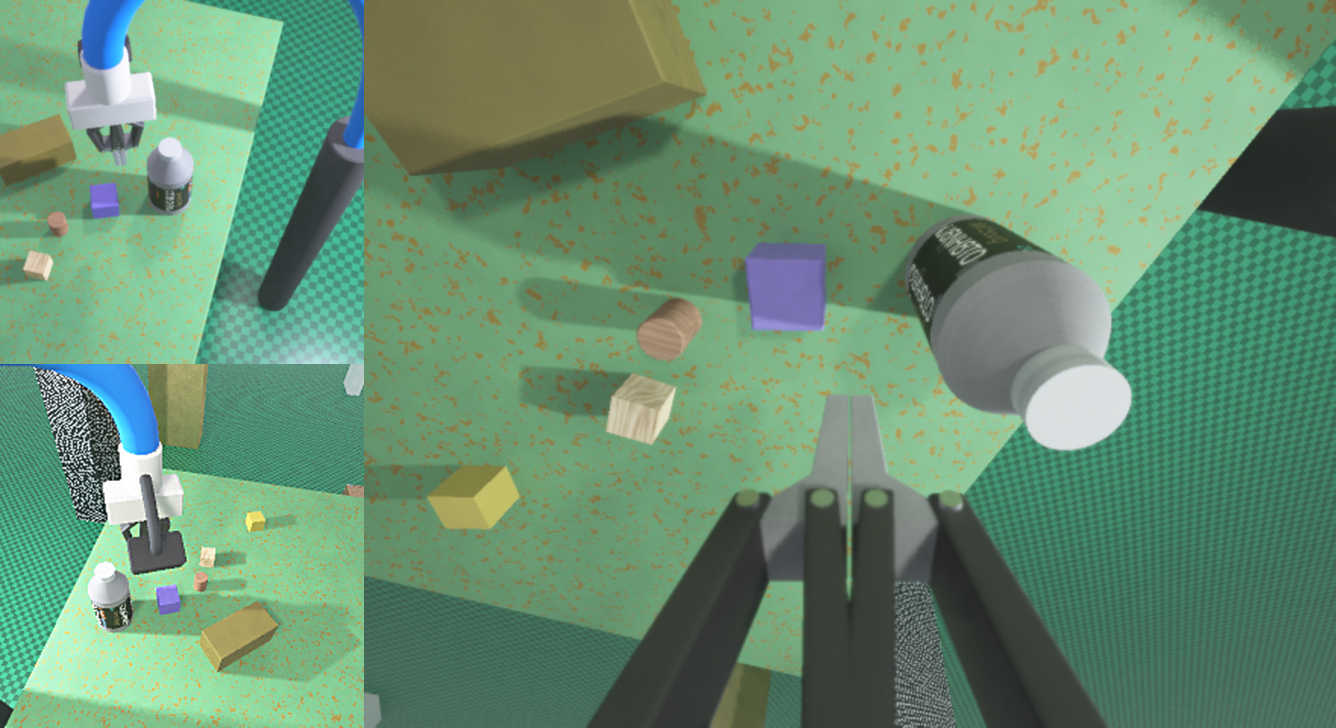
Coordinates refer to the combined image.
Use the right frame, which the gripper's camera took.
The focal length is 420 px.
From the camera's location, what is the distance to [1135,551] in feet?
5.315

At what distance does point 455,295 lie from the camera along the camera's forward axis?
0.836ft

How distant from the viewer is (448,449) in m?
0.311

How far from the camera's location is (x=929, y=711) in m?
0.997

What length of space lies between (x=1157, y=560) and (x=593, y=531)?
202.5cm

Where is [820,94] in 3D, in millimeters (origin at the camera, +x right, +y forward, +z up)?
(-15, 207, 133)

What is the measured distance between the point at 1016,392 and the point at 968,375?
0.025 meters

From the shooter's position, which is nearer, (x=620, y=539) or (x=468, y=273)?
(x=468, y=273)

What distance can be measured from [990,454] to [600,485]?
0.303 metres

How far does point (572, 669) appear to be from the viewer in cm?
199.3

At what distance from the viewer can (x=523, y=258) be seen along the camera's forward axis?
24.4 cm

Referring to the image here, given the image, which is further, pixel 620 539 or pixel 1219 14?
pixel 620 539

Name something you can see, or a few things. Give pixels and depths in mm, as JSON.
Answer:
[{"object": "bottle", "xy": [1017, 331], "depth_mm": 137}, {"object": "cube", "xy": [473, 496], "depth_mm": 291}, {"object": "box", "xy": [516, 75], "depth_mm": 157}, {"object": "cylinder", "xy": [670, 329], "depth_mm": 229}, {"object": "block", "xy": [787, 287], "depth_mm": 214}]

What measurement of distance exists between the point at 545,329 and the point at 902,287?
22.7 centimetres

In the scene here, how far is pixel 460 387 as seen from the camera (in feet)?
0.936

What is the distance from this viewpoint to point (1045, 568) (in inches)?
65.49

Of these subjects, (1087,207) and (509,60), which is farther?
(1087,207)

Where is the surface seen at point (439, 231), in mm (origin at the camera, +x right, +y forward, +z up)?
(-232, 237, 75)
